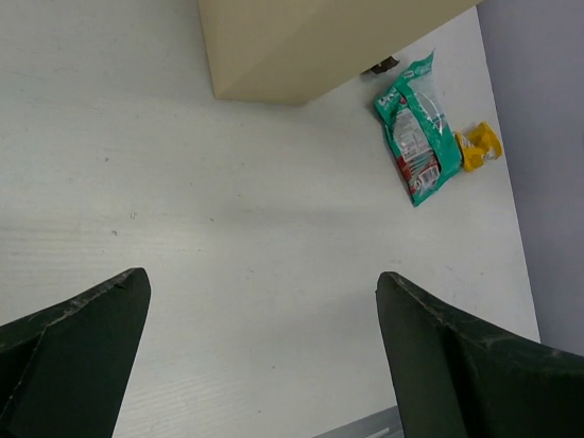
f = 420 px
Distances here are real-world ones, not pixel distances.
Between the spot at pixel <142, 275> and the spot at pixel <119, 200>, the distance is 0.180 m.
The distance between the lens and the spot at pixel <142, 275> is 0.145 m.
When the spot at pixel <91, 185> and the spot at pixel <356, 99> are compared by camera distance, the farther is the spot at pixel <356, 99>.
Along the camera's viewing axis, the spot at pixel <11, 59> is 0.278 m out.
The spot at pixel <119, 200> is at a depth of 0.305 m.
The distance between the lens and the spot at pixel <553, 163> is 0.729 m.
